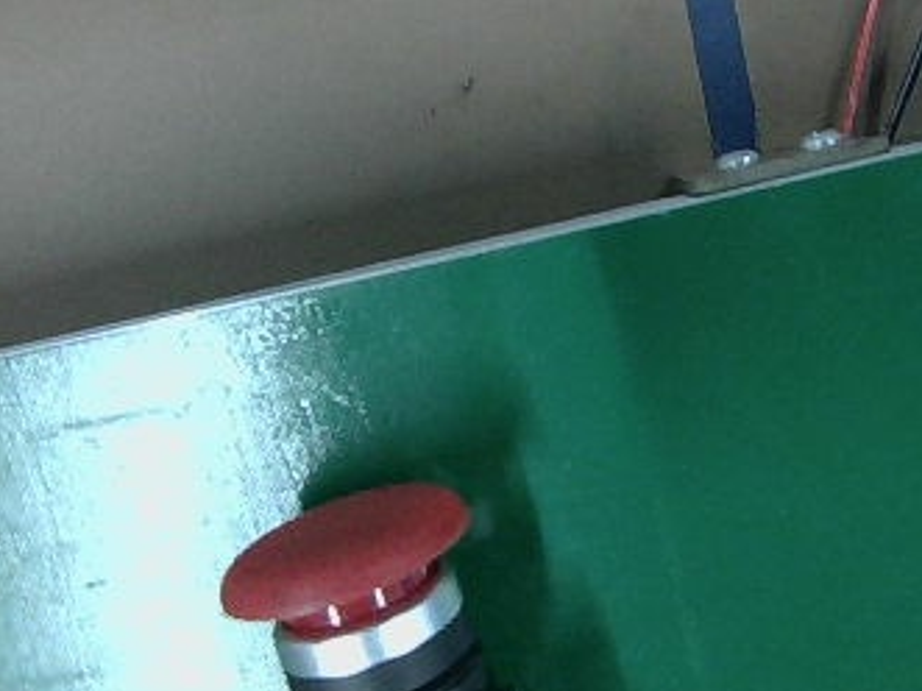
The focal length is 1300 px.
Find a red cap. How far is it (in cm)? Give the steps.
Location: (357, 558)
Edge pixels: (233, 615), (470, 510)
Span in pixels = √((470 − 233)² + (615 − 510)²) = 259 px
Actual span ≈ 4.0 cm
Depth = focal length × actual span ÷ span in pixels = 1300 × 4.0 ÷ 259 = 20.1 cm
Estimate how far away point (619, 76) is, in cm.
28.2
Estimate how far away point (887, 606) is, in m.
0.218
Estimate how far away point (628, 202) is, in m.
0.284
